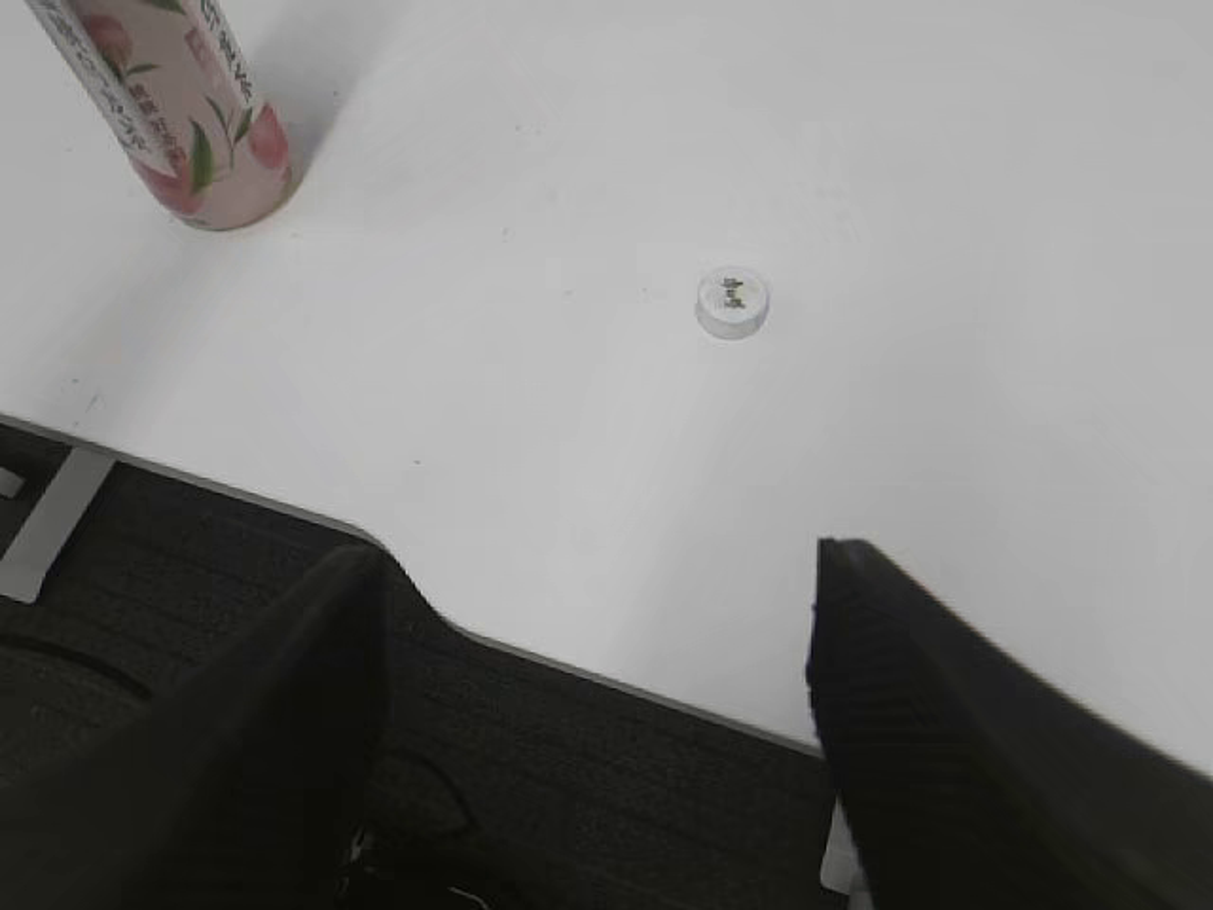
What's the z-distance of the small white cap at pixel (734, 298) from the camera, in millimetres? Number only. 383
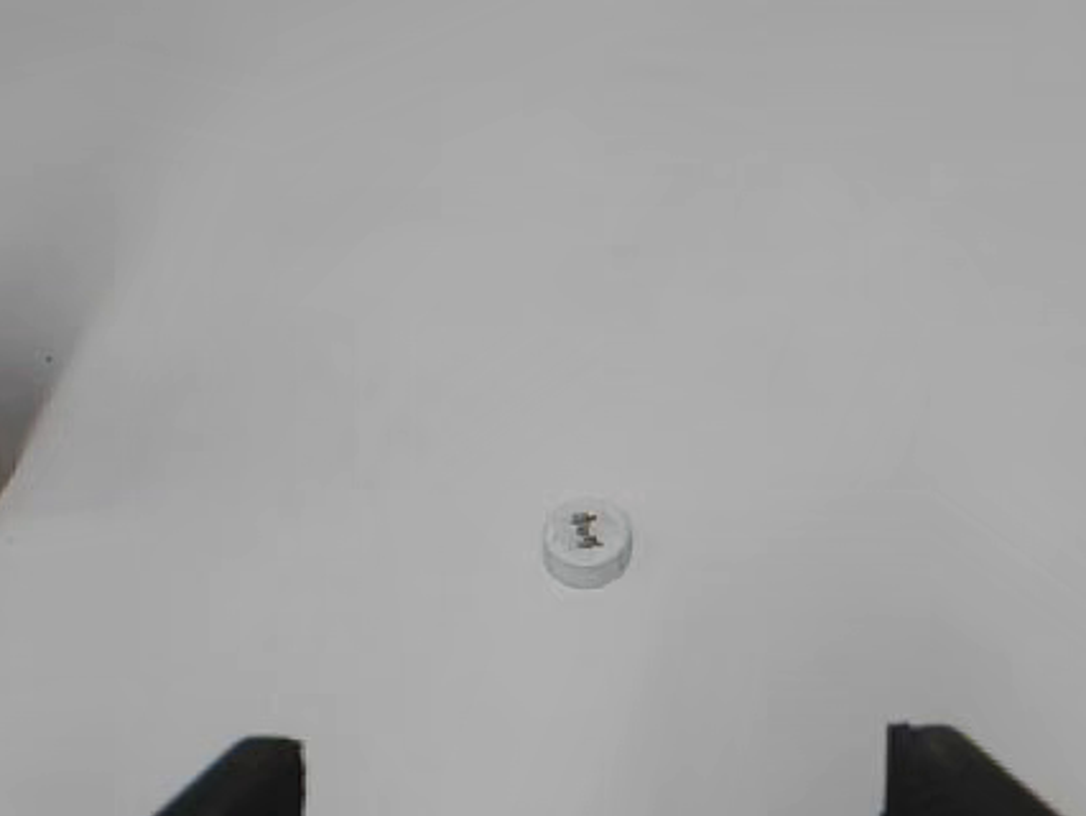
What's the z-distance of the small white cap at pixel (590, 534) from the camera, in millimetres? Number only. 416
